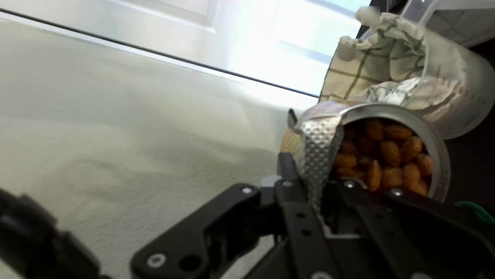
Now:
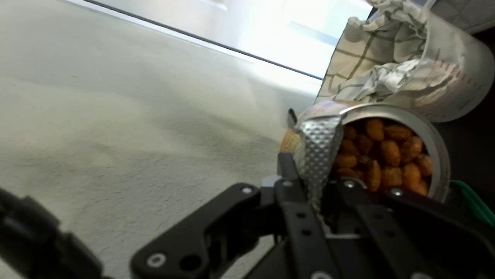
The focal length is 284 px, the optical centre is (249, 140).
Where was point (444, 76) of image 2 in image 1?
[447, 93]
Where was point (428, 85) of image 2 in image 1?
[431, 103]
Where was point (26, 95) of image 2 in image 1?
[1, 134]
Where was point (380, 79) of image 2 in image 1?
[380, 100]
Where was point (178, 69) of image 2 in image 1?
[168, 95]
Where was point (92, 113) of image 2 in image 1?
[74, 149]
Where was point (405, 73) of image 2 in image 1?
[406, 92]
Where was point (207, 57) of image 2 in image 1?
[198, 80]
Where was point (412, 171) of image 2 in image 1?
moved
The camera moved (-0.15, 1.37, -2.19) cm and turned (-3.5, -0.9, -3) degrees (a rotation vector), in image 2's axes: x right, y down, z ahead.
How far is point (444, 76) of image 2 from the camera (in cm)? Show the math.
Same point in image 1: (447, 93)
Lens distortion: small
Corrected for the turn = (447, 93) rotated by (3.5, 0.9, 3) degrees = (459, 85)
Parallax in x = 459 - 444 = 15 px
Pixels from centre = 459 - 249 = 210 px
Depth = (focal length * move right - pixels from centre * move ahead) / parallax = (284 * (-0.15) - 210 * (-2.19)) / 15 = (-42.6 - (-459.9)) / 15 = 417.3 / 15 = 27.8 cm
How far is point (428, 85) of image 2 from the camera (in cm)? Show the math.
Same point in image 1: (431, 103)
Lens distortion: small
Corrected for the turn = (431, 103) rotated by (3.5, 0.9, 3) degrees = (441, 95)
Parallax in x = 441 - 428 = 13 px
Pixels from centre = 441 - 249 = 192 px
Depth = (focal length * move right - pixels from centre * move ahead) / parallax = (284 * (-0.15) - 192 * (-2.19)) / 13 = (-42.6 - (-420.48)) / 13 = 377.88 / 13 = 29.1 cm
